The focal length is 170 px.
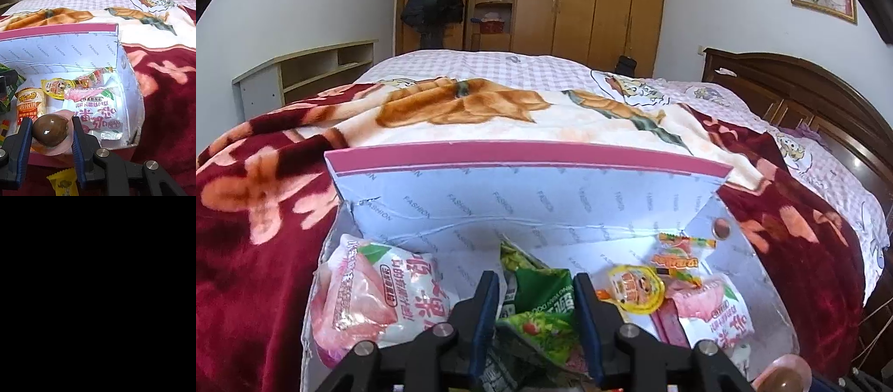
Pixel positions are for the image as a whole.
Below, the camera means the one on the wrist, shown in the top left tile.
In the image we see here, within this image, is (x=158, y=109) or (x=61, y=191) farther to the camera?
(x=158, y=109)

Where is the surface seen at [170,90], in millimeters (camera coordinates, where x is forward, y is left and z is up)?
(223, -106, 8)

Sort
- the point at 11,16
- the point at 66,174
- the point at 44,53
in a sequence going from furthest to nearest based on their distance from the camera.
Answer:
1. the point at 11,16
2. the point at 44,53
3. the point at 66,174

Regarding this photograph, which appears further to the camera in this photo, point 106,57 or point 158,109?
point 106,57

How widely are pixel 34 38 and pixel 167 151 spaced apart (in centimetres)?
23.8

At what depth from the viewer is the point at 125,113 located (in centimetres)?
18.5

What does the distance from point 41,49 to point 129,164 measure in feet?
0.720

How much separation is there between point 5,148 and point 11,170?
0.016m

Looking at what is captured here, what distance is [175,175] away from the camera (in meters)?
0.150

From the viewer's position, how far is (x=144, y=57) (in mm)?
300

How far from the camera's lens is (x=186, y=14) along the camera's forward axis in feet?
1.795

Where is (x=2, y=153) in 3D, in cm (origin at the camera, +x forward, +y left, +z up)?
(6.9, 4.5, -2.9)

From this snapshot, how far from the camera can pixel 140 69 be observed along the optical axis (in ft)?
0.897

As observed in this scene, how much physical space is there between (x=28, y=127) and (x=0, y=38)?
7.74 inches

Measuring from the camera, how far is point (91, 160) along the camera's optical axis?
0.253 ft

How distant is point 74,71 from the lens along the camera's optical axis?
0.275m

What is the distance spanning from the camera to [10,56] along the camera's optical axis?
0.811ft
